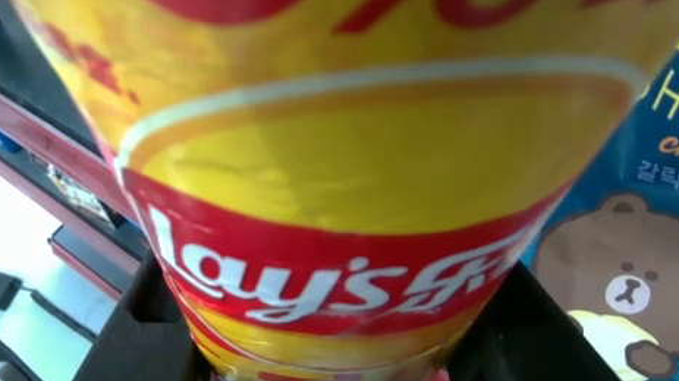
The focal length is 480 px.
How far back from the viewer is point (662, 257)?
20.3 cm

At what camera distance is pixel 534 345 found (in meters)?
0.084

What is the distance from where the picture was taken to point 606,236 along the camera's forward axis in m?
0.209

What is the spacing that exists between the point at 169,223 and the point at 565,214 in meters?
0.194

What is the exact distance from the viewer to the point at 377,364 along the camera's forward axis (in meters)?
0.075

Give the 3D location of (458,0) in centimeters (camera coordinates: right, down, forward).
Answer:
(0.8, -1.4, 3.6)

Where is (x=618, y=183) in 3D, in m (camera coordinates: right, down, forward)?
(0.109, -0.003, 0.201)

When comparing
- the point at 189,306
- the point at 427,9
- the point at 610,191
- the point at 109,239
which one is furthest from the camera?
the point at 109,239

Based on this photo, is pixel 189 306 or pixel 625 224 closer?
pixel 189 306

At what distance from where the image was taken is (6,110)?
42.4 cm

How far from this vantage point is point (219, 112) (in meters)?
0.041

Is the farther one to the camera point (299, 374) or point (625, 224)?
point (625, 224)

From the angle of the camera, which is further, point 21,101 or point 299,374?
point 21,101

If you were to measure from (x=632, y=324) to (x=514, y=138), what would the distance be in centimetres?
20.8

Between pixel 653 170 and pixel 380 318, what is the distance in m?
0.176

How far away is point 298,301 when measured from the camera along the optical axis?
6.1cm

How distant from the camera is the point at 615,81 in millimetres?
46

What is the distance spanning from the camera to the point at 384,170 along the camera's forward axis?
0.046 metres

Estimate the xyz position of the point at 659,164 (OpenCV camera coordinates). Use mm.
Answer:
(122, -10, 196)

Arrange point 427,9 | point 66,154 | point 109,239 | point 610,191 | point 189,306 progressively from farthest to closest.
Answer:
point 109,239, point 66,154, point 610,191, point 189,306, point 427,9

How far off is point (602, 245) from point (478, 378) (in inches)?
5.79
